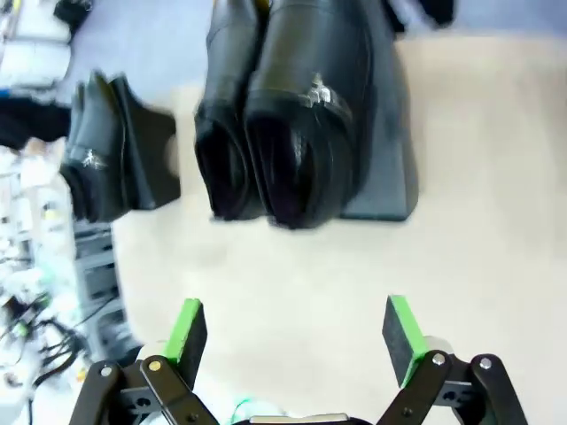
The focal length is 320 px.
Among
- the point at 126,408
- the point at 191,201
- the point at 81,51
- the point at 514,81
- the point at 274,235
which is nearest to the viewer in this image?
the point at 126,408

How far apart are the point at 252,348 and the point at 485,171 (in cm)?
44.8

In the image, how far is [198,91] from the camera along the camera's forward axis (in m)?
0.510

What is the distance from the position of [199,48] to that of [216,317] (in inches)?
68.02

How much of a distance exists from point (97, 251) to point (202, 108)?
157.8 centimetres

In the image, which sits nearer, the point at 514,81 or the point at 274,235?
the point at 514,81

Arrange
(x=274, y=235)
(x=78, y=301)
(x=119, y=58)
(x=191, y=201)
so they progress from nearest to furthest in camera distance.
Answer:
1. (x=274, y=235)
2. (x=191, y=201)
3. (x=78, y=301)
4. (x=119, y=58)

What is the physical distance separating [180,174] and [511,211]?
0.518 meters

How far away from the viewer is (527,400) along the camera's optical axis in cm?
27.8

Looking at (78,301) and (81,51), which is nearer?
(78,301)

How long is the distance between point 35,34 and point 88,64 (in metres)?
0.747

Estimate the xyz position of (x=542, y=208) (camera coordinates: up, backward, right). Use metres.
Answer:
(0.011, -0.266, 0.278)

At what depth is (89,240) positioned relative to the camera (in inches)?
57.73

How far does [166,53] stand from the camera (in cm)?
188.8

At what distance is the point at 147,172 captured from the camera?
50.2 cm

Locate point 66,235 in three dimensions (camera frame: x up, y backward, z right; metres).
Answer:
(-0.081, -1.349, -1.094)

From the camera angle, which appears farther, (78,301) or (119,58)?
(119,58)

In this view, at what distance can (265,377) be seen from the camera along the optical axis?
519 millimetres

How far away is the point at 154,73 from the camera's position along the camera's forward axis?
1.981m

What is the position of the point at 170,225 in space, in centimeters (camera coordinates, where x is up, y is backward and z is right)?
(-1.2, -59.4, -22.0)

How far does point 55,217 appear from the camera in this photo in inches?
53.87

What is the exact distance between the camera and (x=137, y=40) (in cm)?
207.4

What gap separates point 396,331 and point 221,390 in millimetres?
816
